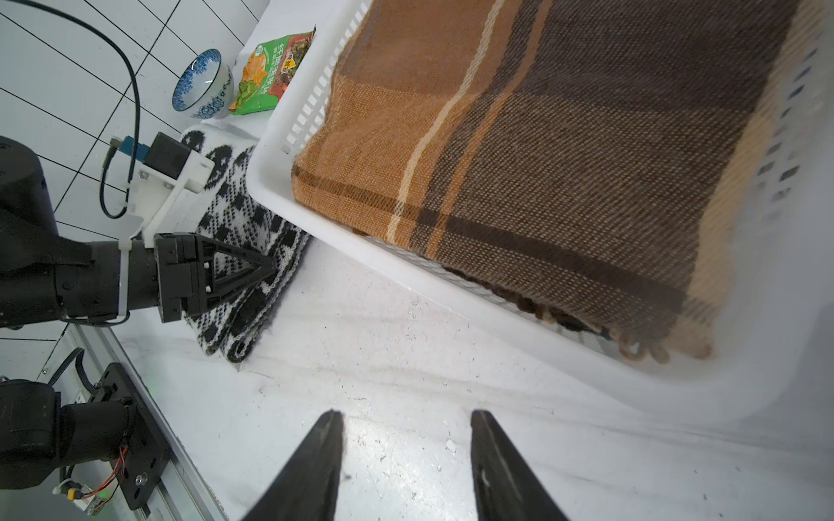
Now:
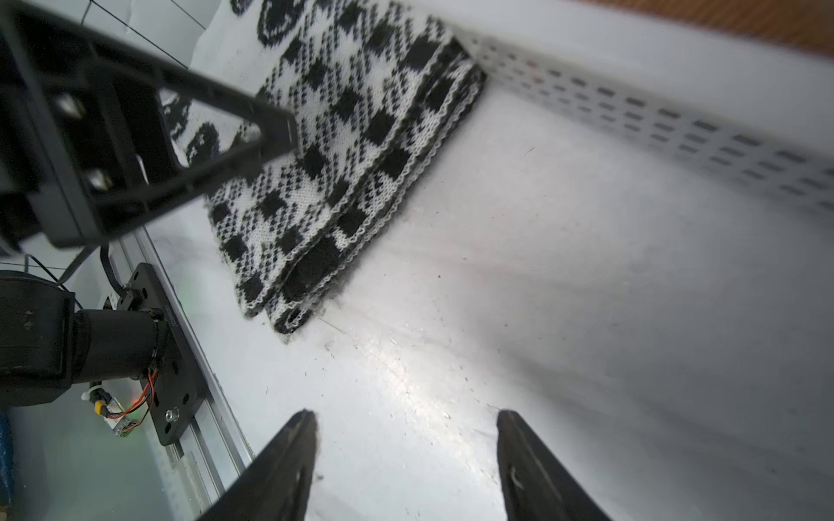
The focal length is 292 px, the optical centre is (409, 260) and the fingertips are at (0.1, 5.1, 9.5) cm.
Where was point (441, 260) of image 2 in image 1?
[324, 316]
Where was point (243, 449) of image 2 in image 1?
[205, 493]
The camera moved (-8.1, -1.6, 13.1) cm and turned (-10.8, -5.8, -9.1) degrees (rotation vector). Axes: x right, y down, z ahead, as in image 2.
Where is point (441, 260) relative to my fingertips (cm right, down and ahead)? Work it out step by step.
In image 1: (324, 316)
Lens distortion: small
With the camera's turn undone = (324, 316) rotated by (10.8, 5.8, 9.1) degrees = (353, 249)
Shift in x = 353 - 441 = -88 px
Pixels from centre = 353 - 409 = -56 px
Depth = (focal length · move right - pixels from centre · move ahead) / shift = (292 · (-8.1) - (-56) · 13.1) / (-88) = (-2365.2 - (-733.6)) / (-88) = -1631.6 / (-88) = 18.5 cm
Right of the camera = (x - centre x) · depth / focal length = (441 - 409) · 18.5 / 292 = 2.0 cm
Down from the camera = (y - centre y) · depth / focal length = (260 - 260) · 18.5 / 292 = 0.0 cm
From the fingertips = (right, down, depth) - fingertips = (2.0, 0.0, 18.5) - (0.1, 5.1, 9.5) = (1.9, -5.1, 9.0) cm
Between the fingers? no
